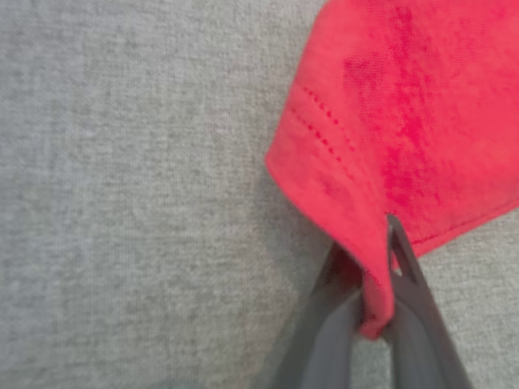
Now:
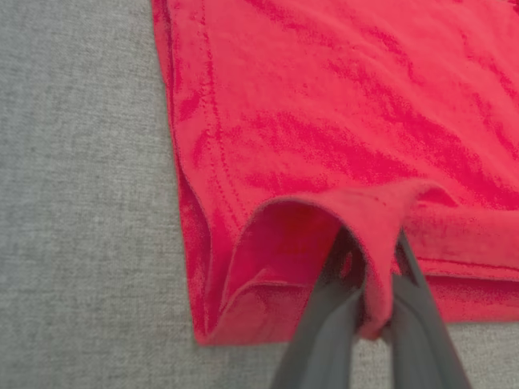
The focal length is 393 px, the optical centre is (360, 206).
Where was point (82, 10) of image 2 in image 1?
out of view
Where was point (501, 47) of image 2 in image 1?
out of view
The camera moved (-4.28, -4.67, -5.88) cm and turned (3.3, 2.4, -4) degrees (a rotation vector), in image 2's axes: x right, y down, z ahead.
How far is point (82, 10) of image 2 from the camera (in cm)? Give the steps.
In image 1: out of view, so can't triangulate
Depth by eye ≈ 14.4 cm
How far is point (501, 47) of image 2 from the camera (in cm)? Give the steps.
In image 1: out of view, so can't triangulate
Depth by eye ≈ 26.5 cm
